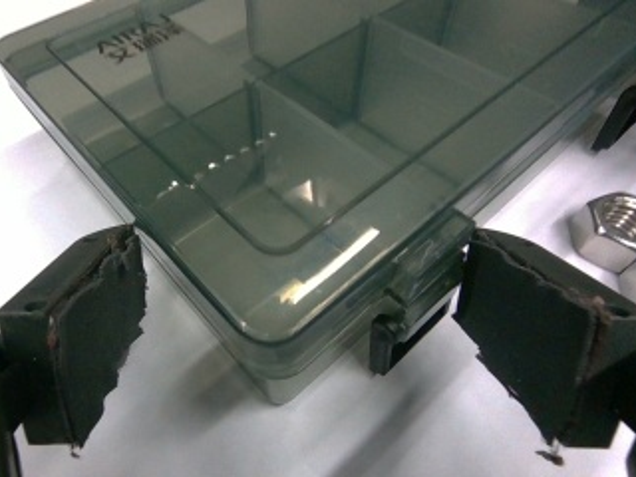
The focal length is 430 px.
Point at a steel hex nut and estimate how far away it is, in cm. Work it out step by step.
Position in the image: (621, 231)
Opposite edges: (602, 197), (635, 258)
Size in pixels = sqrt((635 - 602)^2 + (258 - 197)^2) = 69 px
True size ≈ 2.0 cm
Depth = focal length * true size / size in pixels = 430 * 2.0 / 69 = 12.5 cm
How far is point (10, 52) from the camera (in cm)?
13.2
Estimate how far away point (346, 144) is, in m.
0.103
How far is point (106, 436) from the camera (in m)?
0.107
